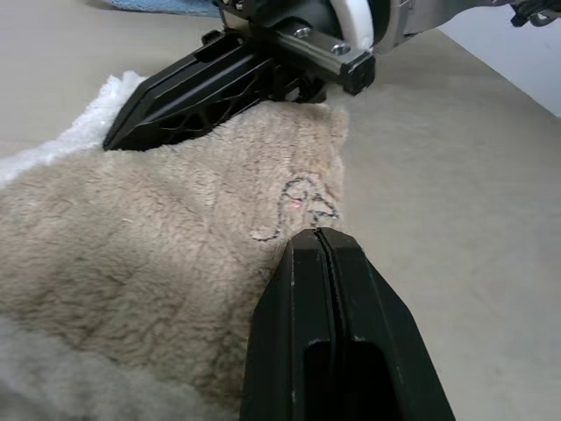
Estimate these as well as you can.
> What's the depth of point column 357, row 193 in this frame (millimetres)? Just the number.
137
> What's the depth of point column 164, row 367 in this frame (millimetres)? Just the number.
73
> What's the depth of point column 474, row 88 in this frame (millimetres)? Just the number.
242
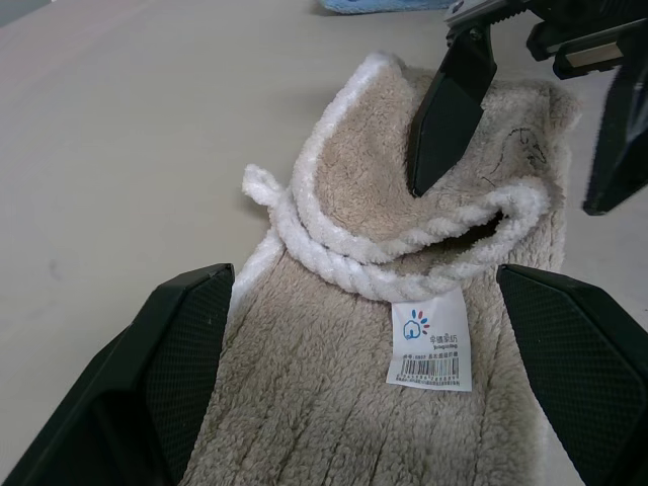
> What's the depth of point column 481, row 41 in this frame (millimetres)? Just the number.
172
> What's the depth of point column 166, row 360 in this frame (millimetres)? Just the number.
64
> What's the depth of point column 305, row 388 in this frame (millimetres)? Just the number.
122
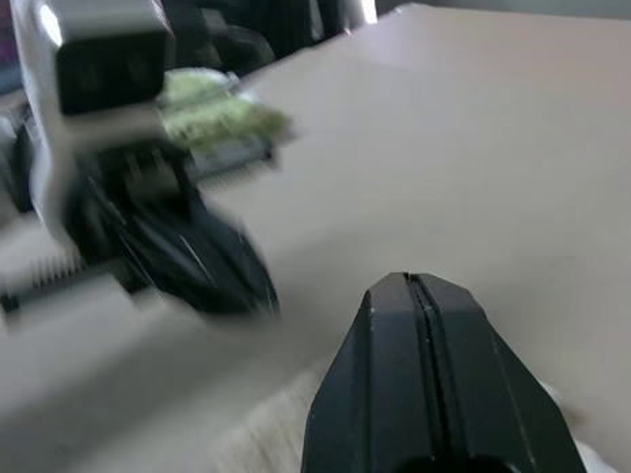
> What's the depth of point column 64, row 270 in this frame (millimetres)? Just the number.
210
> What's the depth of point column 217, row 141 in this frame (millimetres)? Just the number.
522
> What's the depth of point column 152, row 267 in this frame (millimetres)? Just the number.
188
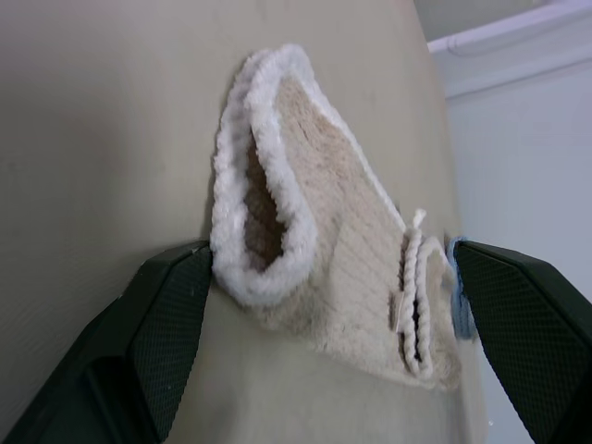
> What's the depth of point column 175, row 122 in this frame (millimetres)? Just the number.
100
> What's the depth of point column 62, row 255 in this frame (millimetres)? Just the number.
73
> What's the depth of point column 141, row 143 in this frame (millimetres)? Just the number.
91
